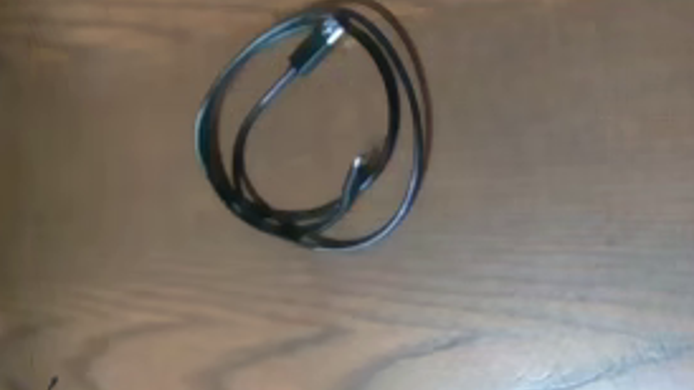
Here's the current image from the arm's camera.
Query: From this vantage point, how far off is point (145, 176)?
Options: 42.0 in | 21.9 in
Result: 21.9 in
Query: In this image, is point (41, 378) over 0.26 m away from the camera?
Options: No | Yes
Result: Yes
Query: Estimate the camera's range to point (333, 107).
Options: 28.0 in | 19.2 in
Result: 19.2 in
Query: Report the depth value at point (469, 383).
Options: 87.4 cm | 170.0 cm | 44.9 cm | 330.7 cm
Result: 44.9 cm
